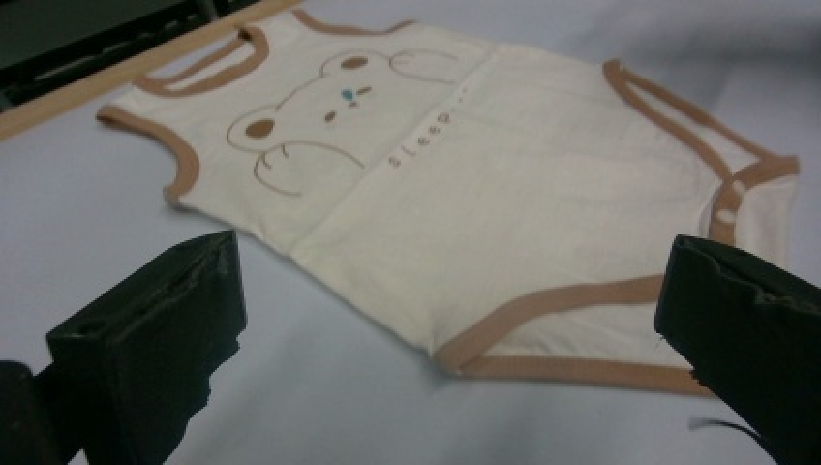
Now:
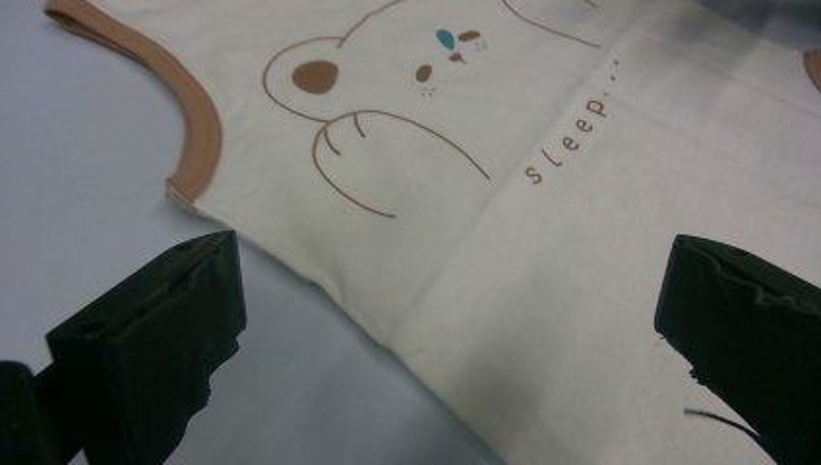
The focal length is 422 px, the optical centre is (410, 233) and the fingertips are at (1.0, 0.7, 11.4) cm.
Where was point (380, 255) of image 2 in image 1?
[290, 214]
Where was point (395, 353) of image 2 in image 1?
[292, 258]
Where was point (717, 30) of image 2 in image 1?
[541, 60]
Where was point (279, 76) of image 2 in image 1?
[237, 131]
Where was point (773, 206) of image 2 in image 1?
[559, 158]
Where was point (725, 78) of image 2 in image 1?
[541, 88]
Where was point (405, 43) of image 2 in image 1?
[320, 101]
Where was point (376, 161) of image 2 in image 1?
[293, 168]
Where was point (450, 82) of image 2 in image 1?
[346, 119]
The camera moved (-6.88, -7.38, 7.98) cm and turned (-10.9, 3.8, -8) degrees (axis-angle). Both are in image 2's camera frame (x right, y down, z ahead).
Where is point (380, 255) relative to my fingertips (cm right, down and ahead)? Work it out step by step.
In image 1: (290, 214)
Lens distortion: small
With the camera's turn undone = (290, 214) rotated by (10.9, -3.8, 8) degrees = (265, 111)
Disparity in y = 111 - 255 = -144 px
Pixels from centre = 111 - 233 = -122 px
Depth = (focal length * move down - pixels from centre * move ahead) / disparity = (422 * (-7.38) - (-122) * 7.98) / (-144) = (-3114.36 - (-973.56)) / (-144) = -2140.8 / (-144) = 14.9 cm
Right of the camera = (x - centre x) * depth / focal length = (380 - 410) * 14.9 / 422 = -1.1 cm
Down from the camera = (y - centre y) * depth / focal length = (255 - 233) * 14.9 / 422 = 0.8 cm
Offset = (right, down, depth) - fingertips = (-1.1, 0.8, 14.9) - (1.0, 0.7, 11.4) = (-2.1, 0.1, 3.5) cm
Between the fingers? no
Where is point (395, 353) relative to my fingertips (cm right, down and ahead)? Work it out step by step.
In image 1: (292, 258)
Lens distortion: small
With the camera's turn undone = (292, 258) rotated by (10.9, -3.8, 8) degrees = (263, 158)
Disparity in y = 158 - 353 = -195 px
Pixels from centre = 158 - 233 = -75 px
Depth = (focal length * move down - pixels from centre * move ahead) / disparity = (422 * (-7.38) - (-75) * 7.98) / (-195) = (-3114.36 - (-598.5)) / (-195) = -2515.86 / (-195) = 12.9 cm
Right of the camera = (x - centre x) * depth / focal length = (395 - 410) * 12.9 / 422 = -0.5 cm
Down from the camera = (y - centre y) * depth / focal length = (353 - 233) * 12.9 / 422 = 3.7 cm
Offset = (right, down, depth) - fingertips = (-0.5, 3.7, 12.9) - (1.0, 0.7, 11.4) = (-1.5, 3.0, 1.5) cm
Between the fingers? no
